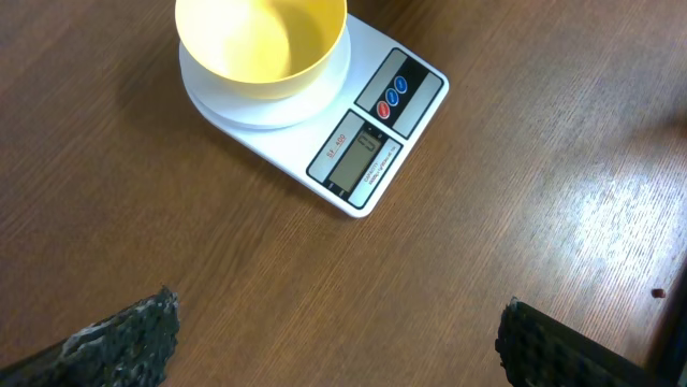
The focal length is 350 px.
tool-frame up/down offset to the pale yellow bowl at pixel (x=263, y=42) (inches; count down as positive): -2.3
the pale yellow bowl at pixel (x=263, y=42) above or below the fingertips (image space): above
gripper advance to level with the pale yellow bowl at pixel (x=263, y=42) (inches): 9.4
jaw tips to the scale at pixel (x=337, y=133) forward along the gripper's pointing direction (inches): 8.3
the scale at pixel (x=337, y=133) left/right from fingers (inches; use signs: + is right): -0.2
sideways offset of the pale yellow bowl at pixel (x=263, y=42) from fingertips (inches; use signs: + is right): -2.6
